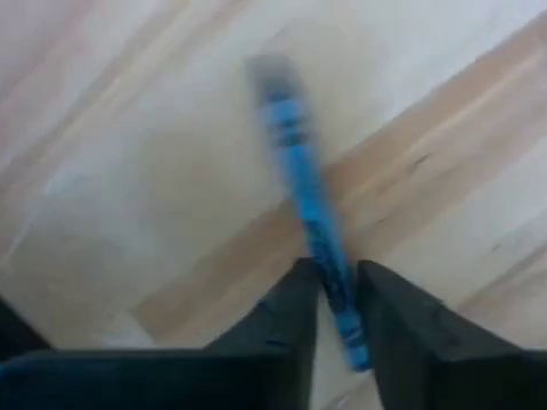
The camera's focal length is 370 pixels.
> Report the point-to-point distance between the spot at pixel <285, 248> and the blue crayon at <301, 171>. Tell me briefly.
Best guess: 2.5 centimeters.
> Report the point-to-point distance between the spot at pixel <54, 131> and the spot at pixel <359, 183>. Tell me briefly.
Best guess: 8.5 centimeters.
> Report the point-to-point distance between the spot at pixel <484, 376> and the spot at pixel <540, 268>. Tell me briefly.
Best guess: 7.5 centimeters.
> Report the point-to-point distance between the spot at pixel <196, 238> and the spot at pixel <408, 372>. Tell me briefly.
Best guess: 6.8 centimeters.
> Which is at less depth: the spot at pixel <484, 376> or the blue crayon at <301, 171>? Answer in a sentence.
The spot at pixel <484, 376> sits closer.
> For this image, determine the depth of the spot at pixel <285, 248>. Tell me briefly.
Maybe 10.7 centimeters.
